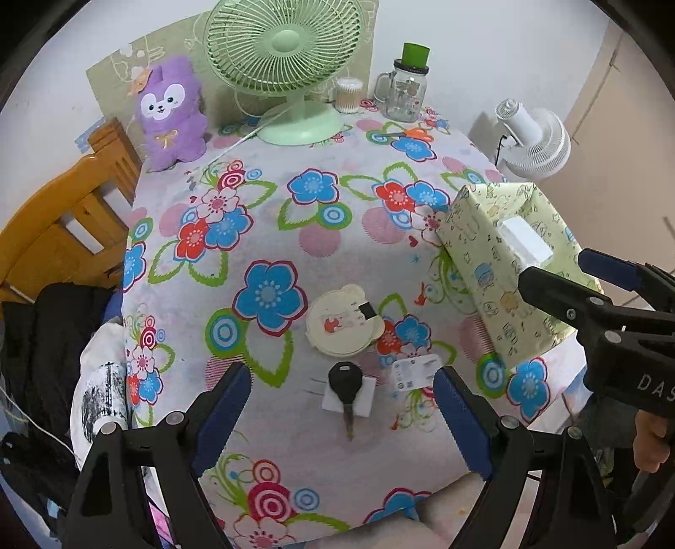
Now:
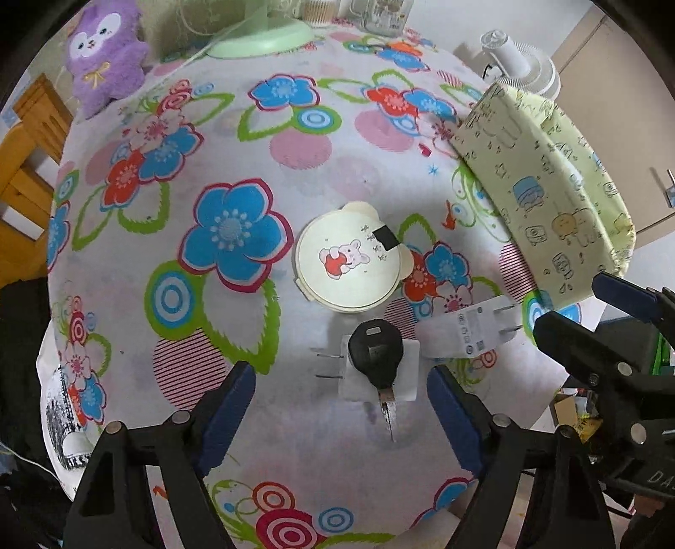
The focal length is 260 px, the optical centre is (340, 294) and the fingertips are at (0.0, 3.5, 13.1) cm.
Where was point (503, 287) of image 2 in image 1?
[460, 349]
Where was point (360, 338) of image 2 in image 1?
[335, 372]
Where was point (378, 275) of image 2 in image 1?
[357, 335]
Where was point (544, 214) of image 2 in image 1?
[494, 292]
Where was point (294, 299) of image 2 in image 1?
[303, 344]
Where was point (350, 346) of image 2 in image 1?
[329, 376]
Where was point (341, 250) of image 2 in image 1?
[336, 317]
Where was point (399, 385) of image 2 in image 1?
[357, 405]
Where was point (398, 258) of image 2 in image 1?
[372, 325]
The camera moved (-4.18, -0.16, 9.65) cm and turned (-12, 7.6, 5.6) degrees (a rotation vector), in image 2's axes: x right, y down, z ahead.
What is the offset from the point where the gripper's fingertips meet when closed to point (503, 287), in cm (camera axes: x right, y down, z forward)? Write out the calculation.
Match in image 1: (460, 349)
Lens distortion: too large to triangulate
Depth ≈ 19.8 cm
Right of the camera ≈ 14.6 cm
Down from the camera ≈ -0.7 cm
Offset = (right, down, depth) - fingertips = (14.6, -0.7, 19.8) - (0.0, 3.5, 13.1) = (14.6, -4.2, 6.7) cm
Between the fingers? no
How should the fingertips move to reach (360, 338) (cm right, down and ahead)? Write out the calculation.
Match in image 1: (335, 372)
Lens distortion: small
With the camera's turn undone = (335, 372) rotated by (12, -7.6, -5.6) degrees = (306, 318)
Disparity in x = 306 - 360 = -54 px
Pixels from centre = 306 - 340 = -34 px
Depth = (focal length · move right - pixels from centre · move ahead) / disparity = (260 · (-4.18) - (-34) · 9.65) / (-54) = (-1086.8 - (-328.1)) / (-54) = -758.7 / (-54) = 14.1 cm
Right of the camera = (x - centre x) · depth / focal length = (360 - 340) · 14.1 / 260 = 1.1 cm
Down from the camera = (y - centre y) · depth / focal length = (338 - 294) · 14.1 / 260 = 2.4 cm
Offset = (right, down, depth) - fingertips = (1.1, 2.4, 14.1) - (0.0, 3.5, 13.1) = (1.1, -1.1, 1.0) cm
Between the fingers? maybe
